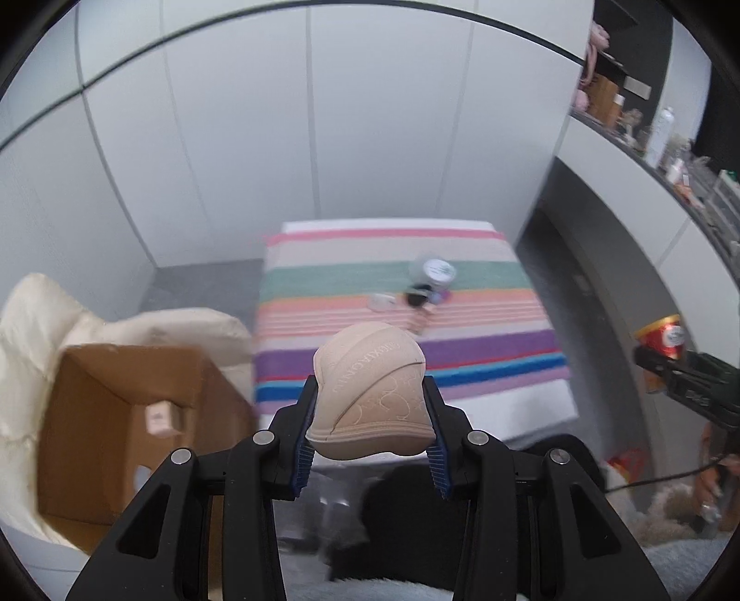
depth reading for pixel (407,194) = 957 millimetres
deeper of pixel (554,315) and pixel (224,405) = pixel (554,315)
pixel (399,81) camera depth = 616 millimetres
